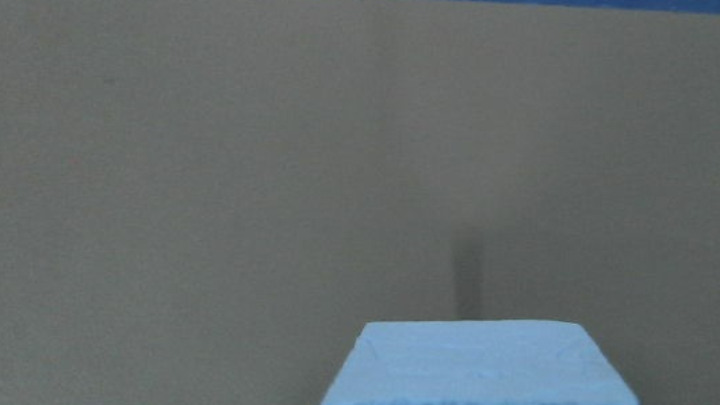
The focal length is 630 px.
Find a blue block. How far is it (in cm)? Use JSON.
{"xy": [418, 384], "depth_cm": 13.2}
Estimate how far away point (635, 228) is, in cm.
21.7
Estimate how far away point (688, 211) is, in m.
0.217
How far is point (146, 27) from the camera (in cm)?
21.6
